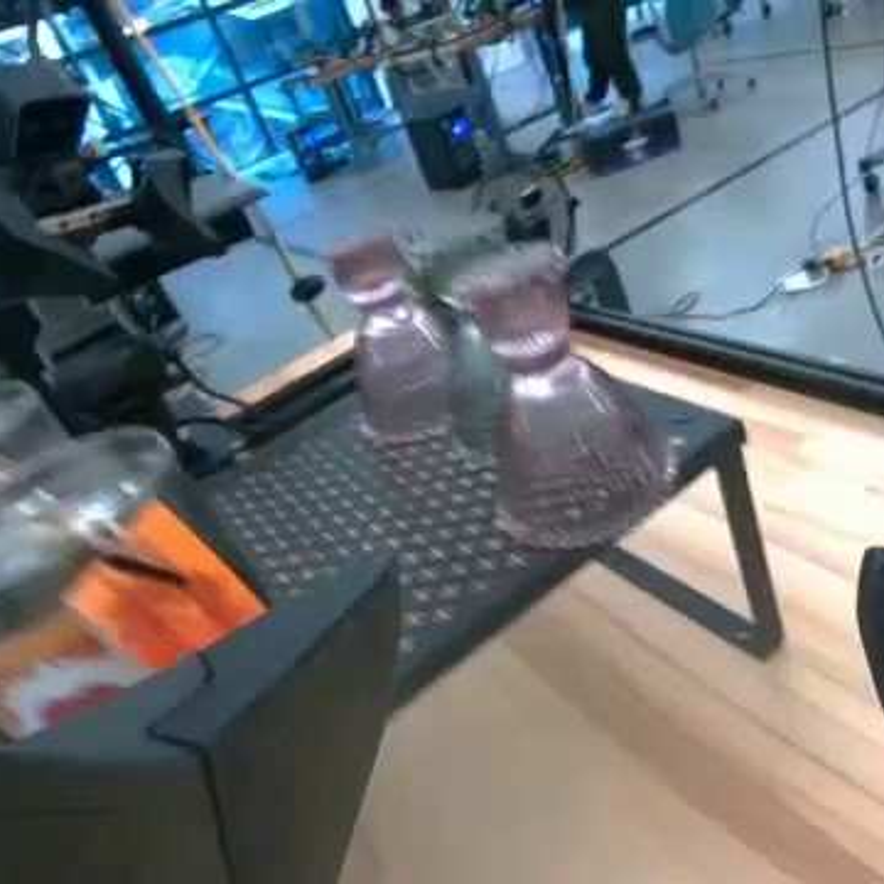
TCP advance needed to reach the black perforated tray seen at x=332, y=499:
23 cm.
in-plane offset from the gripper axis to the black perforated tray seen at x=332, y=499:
12 cm to the left, 9 cm down.
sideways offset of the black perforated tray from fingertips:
12 cm to the left.
